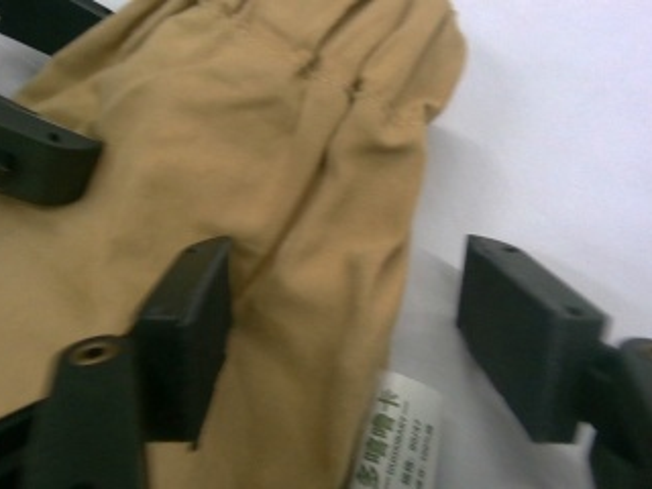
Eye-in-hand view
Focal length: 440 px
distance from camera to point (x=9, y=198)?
about 119 millimetres
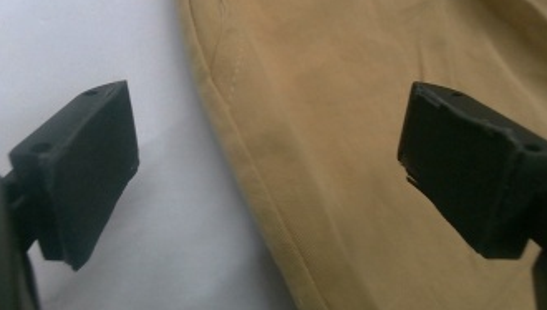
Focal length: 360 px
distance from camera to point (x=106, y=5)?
about 137 millimetres
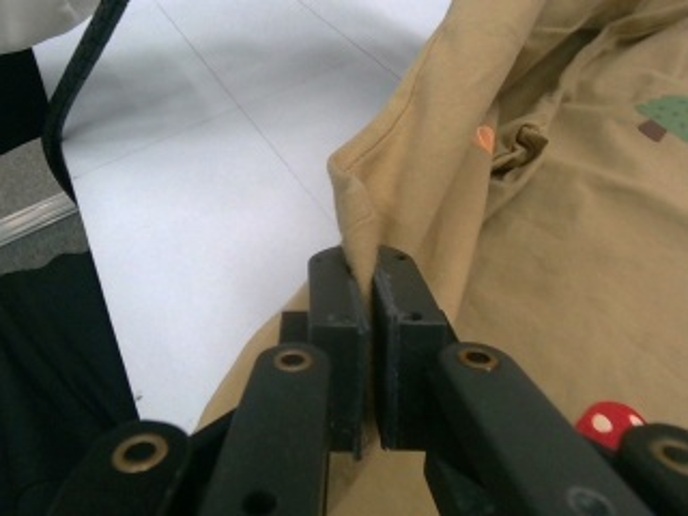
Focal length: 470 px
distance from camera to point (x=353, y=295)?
about 89 millimetres
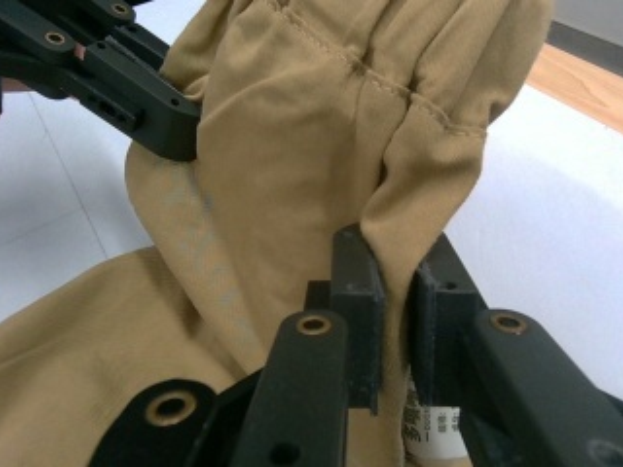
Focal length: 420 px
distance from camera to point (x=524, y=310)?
about 193 millimetres
